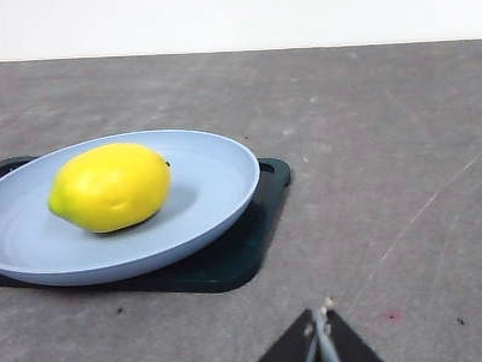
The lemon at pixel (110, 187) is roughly 0.054m across.
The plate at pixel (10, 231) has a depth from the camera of 0.374m.
